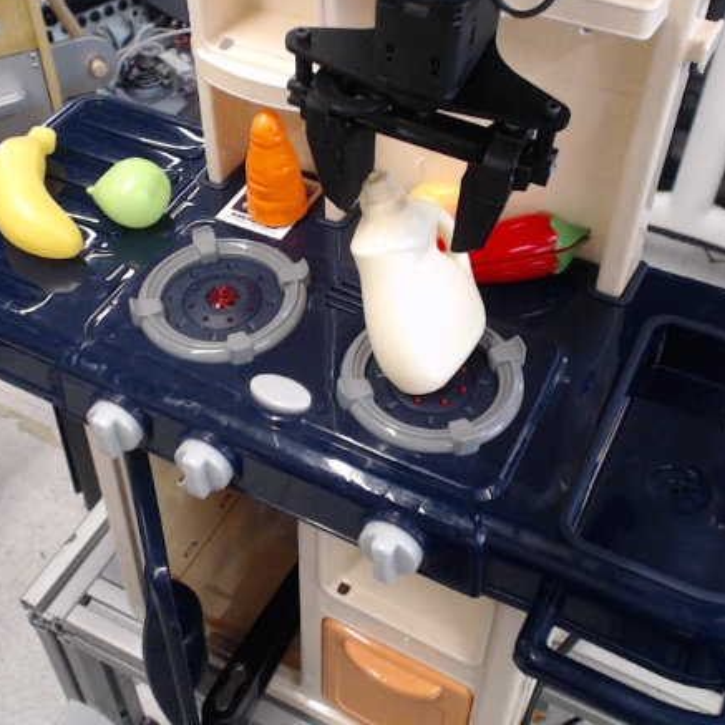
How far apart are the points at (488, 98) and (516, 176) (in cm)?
2.8
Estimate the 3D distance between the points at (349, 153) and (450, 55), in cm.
7.0
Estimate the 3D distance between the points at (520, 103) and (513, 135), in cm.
1.1
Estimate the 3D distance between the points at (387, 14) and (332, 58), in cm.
3.7
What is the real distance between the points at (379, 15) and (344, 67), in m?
0.030
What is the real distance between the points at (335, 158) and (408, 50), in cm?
5.9
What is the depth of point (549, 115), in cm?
33.2
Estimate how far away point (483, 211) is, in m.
0.358
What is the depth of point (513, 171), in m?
0.340
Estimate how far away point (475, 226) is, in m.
0.366
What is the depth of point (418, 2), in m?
0.300
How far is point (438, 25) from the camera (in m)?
0.313
